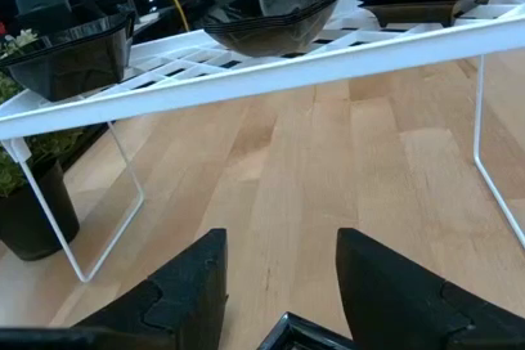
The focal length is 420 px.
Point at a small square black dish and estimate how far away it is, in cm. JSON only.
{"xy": [72, 62], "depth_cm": 27.3}
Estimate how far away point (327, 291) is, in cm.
28.2
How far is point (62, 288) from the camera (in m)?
0.353
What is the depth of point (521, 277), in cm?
25.2
